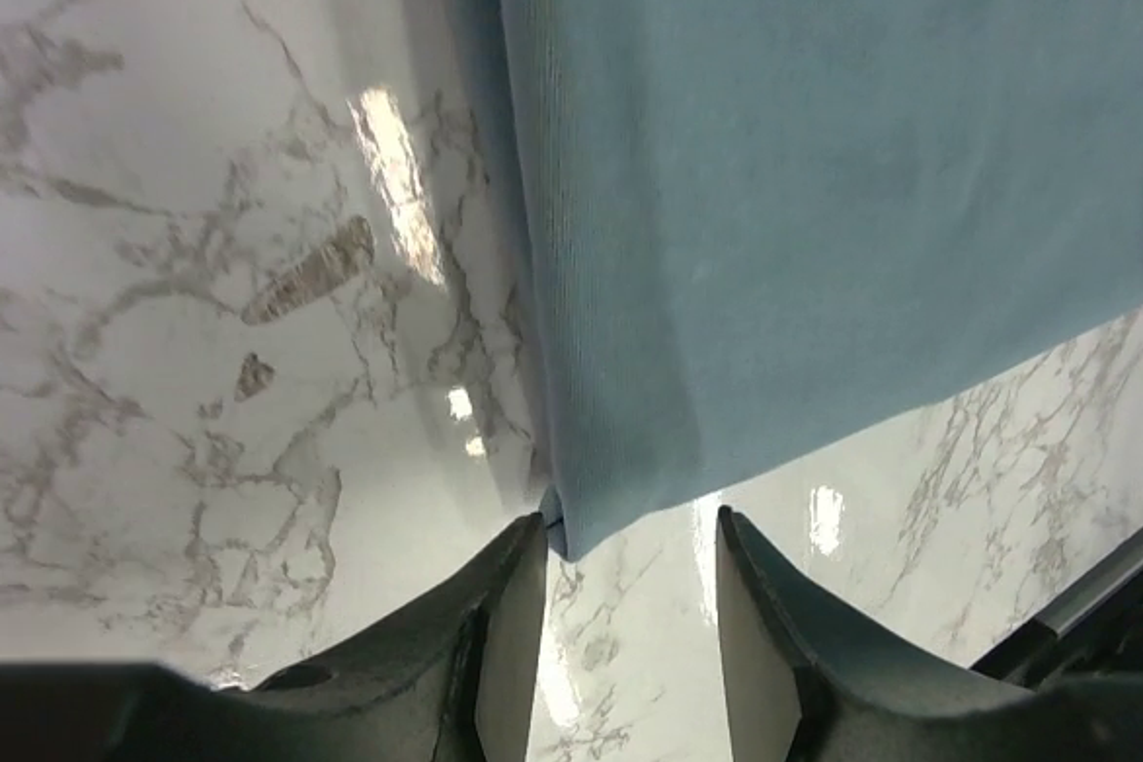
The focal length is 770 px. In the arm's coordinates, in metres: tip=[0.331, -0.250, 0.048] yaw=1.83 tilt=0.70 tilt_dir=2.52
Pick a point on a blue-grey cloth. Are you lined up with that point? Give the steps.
Blue-grey cloth: pixel (829, 190)
Where the gripper would land if lowered straight down: (579, 486)
Gap right in the image ≈ 0.066 m
Gap up in the image ≈ 0.056 m
Image right, in the arm's axes = (cos(yaw), sin(yaw)) = (cos(1.83), sin(1.83)) = (-0.256, 0.967)
Image up, in the arm's axes = (-sin(yaw), cos(yaw)) = (-0.967, -0.256)
Move = gap right × image right + gap up × image up = 0.066 × (-0.256, 0.967) + 0.056 × (-0.967, -0.256) = (-0.071, 0.049) m
Goal = tip + move = (0.331, -0.250) + (-0.071, 0.049) = (0.260, -0.201) m
Length of the move = √((-0.071)² + 0.049²) = 0.086 m
Lined up (within 0.02 m)? 0.086 ≥ 0.02, so no
